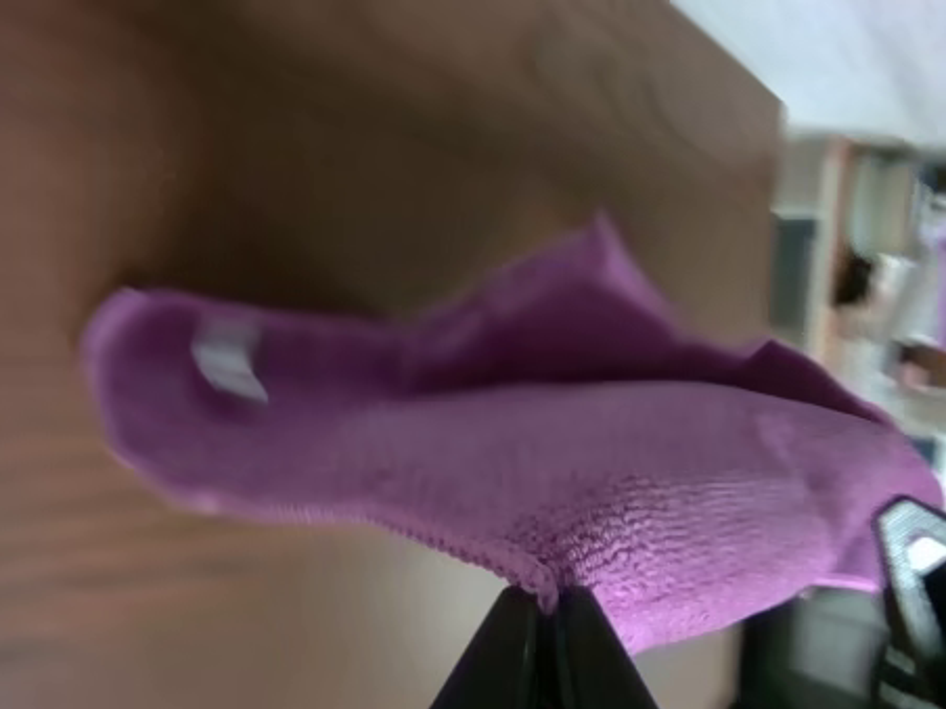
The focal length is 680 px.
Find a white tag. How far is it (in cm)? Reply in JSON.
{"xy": [227, 337], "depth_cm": 26.3}
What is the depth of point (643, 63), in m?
0.527
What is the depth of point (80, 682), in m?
0.239
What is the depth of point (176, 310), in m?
0.248
